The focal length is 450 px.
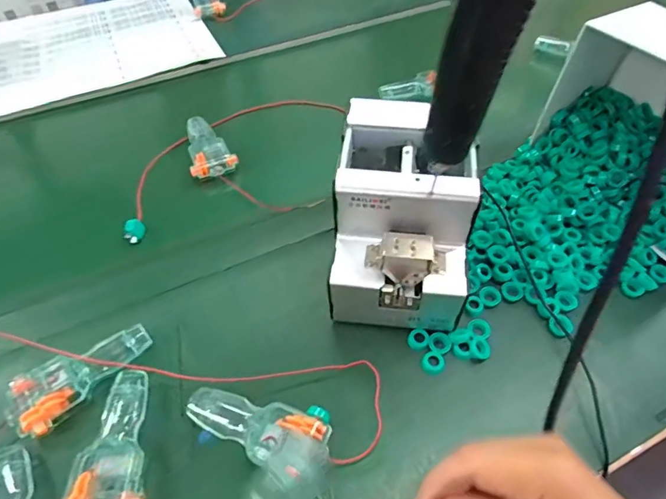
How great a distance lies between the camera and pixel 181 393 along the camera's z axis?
1.411ft

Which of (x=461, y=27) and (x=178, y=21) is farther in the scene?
(x=178, y=21)

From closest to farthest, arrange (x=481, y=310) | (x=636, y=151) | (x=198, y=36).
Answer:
1. (x=481, y=310)
2. (x=636, y=151)
3. (x=198, y=36)

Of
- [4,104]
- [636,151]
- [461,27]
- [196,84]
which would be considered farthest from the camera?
[196,84]

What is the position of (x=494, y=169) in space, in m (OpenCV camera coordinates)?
(0.213, -0.105, 0.580)

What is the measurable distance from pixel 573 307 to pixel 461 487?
30.2cm

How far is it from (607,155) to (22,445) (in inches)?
26.26

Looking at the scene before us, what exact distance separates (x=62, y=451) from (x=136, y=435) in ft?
0.238

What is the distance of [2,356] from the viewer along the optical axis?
1.488 feet

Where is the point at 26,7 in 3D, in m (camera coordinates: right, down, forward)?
(-0.990, -0.784, 1.506)

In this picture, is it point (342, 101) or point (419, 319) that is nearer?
point (419, 319)

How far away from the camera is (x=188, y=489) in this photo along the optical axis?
14.86 inches

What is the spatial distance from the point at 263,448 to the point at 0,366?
279 mm

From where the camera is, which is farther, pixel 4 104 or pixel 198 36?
pixel 198 36

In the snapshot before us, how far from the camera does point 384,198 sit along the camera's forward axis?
38.4 cm

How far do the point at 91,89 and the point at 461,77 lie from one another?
0.775 meters

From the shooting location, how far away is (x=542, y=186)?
548 millimetres

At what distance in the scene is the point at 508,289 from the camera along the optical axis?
479 millimetres

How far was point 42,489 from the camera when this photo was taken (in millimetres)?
384

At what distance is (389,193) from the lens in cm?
38.1

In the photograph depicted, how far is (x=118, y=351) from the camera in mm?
440

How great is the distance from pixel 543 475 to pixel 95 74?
0.903 m

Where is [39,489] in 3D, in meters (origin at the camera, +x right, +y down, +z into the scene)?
(-0.242, 0.199, 0.384)
